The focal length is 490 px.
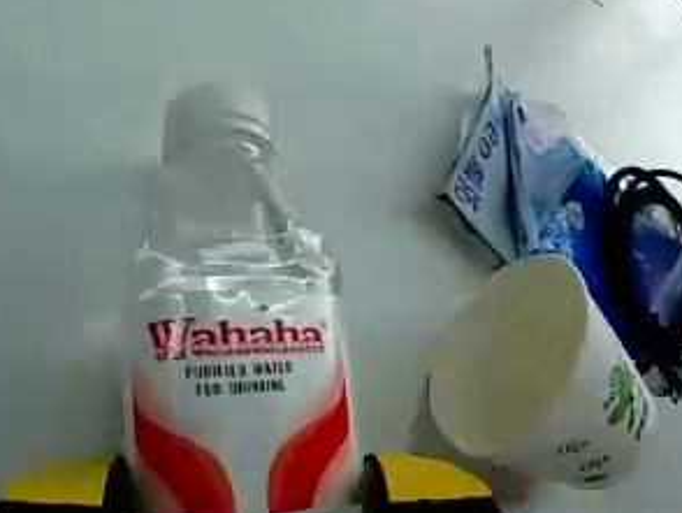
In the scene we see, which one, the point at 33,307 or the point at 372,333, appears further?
the point at 372,333

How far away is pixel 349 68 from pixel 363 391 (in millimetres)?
146

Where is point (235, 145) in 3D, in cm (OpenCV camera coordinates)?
(-2.8, -3.0, 12.6)

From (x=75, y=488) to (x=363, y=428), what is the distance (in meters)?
0.10

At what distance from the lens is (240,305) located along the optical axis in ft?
0.34

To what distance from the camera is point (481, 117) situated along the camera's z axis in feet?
0.69

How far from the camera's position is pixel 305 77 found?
8.11 inches

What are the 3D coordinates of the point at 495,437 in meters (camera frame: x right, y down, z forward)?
(0.048, 0.053, 0.135)

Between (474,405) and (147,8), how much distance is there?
0.20 meters

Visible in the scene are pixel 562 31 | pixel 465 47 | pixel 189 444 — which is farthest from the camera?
pixel 562 31

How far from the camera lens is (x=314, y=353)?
0.10 metres

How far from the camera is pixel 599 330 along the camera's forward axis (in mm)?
136

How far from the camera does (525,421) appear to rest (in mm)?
129

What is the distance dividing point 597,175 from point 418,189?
0.382 ft

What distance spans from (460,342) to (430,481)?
3.07 inches

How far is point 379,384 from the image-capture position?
0.17 m

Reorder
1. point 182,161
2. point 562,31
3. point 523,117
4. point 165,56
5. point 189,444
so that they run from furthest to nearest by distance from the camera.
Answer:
point 562,31 → point 523,117 → point 165,56 → point 182,161 → point 189,444

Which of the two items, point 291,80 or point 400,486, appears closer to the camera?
point 400,486

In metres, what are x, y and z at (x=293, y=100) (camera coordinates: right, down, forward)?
(-0.019, -0.065, 0.197)

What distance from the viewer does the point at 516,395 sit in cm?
13.7

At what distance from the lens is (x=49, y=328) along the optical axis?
0.13 metres

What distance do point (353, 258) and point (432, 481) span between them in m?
0.10

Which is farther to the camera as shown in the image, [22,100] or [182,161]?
[22,100]
